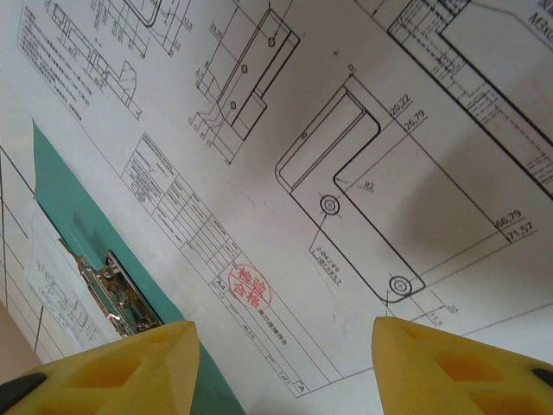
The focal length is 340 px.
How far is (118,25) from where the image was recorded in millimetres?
155

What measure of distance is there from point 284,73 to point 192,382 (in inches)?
3.81

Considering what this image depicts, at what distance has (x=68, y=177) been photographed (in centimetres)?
24.9

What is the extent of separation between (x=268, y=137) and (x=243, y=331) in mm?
107

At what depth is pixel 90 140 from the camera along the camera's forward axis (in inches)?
8.25

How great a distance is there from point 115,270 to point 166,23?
7.15 inches

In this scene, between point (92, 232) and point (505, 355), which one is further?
point (92, 232)

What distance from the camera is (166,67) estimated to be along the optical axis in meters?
0.144

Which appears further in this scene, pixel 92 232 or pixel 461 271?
pixel 92 232

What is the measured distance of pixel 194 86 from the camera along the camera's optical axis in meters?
0.138

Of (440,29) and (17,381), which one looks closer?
(17,381)

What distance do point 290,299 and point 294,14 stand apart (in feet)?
0.358

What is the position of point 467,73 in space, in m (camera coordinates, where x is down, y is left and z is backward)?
(-0.034, -0.047, -0.083)

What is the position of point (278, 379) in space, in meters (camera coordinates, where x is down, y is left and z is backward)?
(0.089, -0.001, -0.180)

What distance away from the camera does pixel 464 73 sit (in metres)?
0.084

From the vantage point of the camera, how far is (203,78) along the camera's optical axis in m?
0.134

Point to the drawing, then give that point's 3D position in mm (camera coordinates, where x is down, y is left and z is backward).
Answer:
[346, 130], at (-25, -22, -107)

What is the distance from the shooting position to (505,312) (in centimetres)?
9.7
